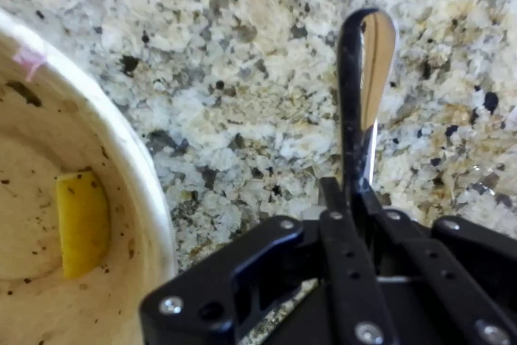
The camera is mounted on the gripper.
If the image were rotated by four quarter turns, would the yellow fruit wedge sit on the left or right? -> Left.
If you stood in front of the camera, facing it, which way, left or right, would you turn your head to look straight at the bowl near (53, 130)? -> Right.
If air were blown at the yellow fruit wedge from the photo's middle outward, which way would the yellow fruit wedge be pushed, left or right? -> Left.
